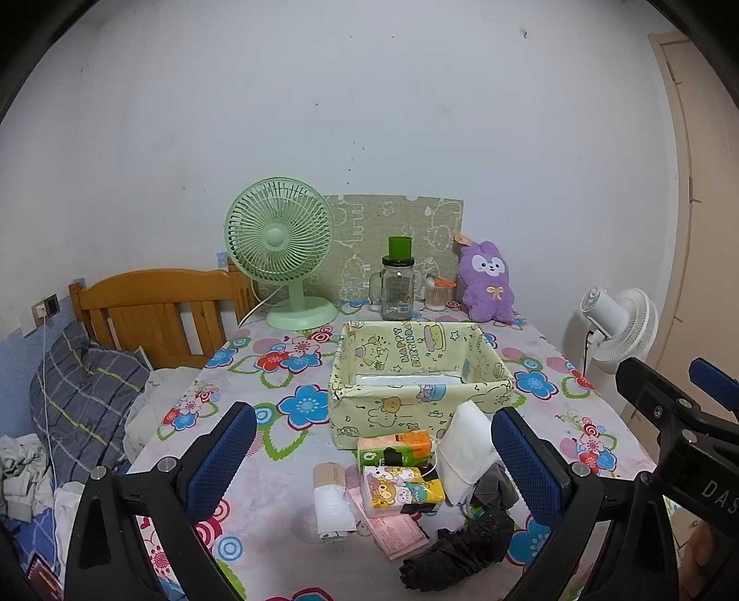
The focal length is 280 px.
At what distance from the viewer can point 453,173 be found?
637 mm

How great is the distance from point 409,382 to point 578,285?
750 millimetres

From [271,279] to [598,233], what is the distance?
3.226 feet

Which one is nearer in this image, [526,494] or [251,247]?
[526,494]

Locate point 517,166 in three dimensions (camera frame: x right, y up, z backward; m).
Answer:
(0.396, 0.429, -0.621)

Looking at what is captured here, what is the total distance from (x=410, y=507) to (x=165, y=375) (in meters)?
0.663

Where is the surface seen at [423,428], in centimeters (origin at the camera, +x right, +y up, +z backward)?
(5.4, -11.2, -28.7)

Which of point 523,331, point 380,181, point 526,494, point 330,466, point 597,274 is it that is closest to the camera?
point 526,494

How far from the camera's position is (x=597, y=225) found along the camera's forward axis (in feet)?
2.219

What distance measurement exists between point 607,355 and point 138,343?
5.097 ft

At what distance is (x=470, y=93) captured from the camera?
536 mm

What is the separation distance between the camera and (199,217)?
0.652m

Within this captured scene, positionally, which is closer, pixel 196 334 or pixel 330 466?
pixel 330 466

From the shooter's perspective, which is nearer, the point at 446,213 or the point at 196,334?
the point at 446,213

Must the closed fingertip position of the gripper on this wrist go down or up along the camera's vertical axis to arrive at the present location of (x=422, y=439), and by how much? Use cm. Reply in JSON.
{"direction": "down", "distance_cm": 7.8}

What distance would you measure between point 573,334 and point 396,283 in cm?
71.2

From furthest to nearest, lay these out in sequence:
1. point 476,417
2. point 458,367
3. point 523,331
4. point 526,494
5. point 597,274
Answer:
point 597,274 → point 523,331 → point 458,367 → point 476,417 → point 526,494

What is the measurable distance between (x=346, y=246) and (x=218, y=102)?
574 mm

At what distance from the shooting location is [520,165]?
0.619 m

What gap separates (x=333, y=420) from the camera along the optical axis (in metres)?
0.284

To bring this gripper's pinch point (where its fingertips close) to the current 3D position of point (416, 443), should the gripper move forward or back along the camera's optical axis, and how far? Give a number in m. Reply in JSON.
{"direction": "forward", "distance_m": 0.123}

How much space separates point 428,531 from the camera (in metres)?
0.210

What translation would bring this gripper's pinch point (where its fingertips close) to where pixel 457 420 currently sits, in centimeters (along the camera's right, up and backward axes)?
(8.1, -5.8, -12.2)

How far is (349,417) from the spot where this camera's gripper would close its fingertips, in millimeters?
159

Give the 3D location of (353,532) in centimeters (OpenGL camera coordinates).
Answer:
(-1.8, -19.3, -21.1)

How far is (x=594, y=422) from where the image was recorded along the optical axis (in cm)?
31.0

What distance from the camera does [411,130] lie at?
1.934ft
